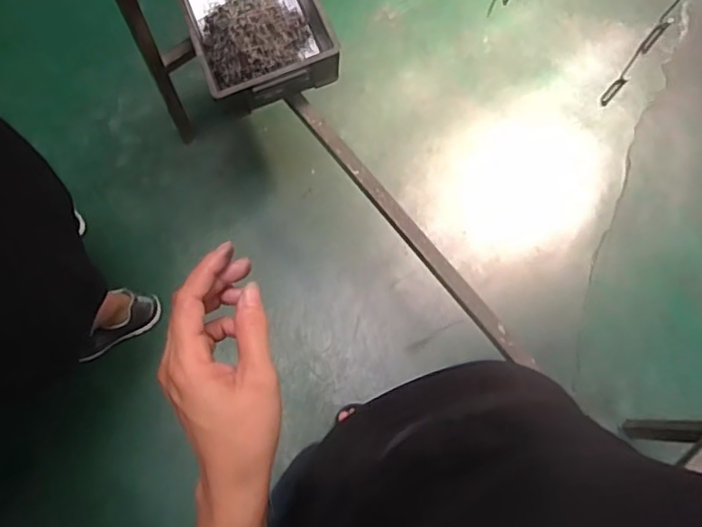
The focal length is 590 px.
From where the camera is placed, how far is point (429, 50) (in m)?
1.55

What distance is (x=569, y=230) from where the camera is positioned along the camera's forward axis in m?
1.48

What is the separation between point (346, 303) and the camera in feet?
4.51

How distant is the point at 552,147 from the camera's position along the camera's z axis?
1.55 m

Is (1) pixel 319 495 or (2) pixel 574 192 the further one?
(2) pixel 574 192

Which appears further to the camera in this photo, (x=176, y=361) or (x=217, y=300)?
(x=217, y=300)

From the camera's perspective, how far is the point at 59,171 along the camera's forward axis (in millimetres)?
1353

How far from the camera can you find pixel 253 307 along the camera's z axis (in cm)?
34.1

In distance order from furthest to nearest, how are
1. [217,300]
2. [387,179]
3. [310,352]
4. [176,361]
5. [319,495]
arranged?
1. [387,179]
2. [310,352]
3. [319,495]
4. [217,300]
5. [176,361]

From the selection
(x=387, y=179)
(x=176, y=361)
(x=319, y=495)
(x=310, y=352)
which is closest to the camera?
(x=176, y=361)

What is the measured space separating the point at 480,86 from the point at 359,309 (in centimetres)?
66.5

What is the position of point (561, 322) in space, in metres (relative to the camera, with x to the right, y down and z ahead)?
(0.476, 0.132, 1.405)

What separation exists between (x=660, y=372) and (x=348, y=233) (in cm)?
75.0

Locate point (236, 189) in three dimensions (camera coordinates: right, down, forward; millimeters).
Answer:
(-288, -184, 1441)

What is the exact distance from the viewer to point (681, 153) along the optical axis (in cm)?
154.1

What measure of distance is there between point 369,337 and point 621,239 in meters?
0.63

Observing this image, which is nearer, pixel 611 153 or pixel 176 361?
pixel 176 361

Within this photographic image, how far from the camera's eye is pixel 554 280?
142.9 cm

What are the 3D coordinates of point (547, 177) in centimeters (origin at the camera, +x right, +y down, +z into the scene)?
(49.3, -22.0, 152.9)

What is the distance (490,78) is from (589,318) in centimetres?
64.5

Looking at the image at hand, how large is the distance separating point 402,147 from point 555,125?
0.41 meters

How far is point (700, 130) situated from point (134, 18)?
139.7 cm

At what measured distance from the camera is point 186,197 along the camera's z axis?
55.58 inches
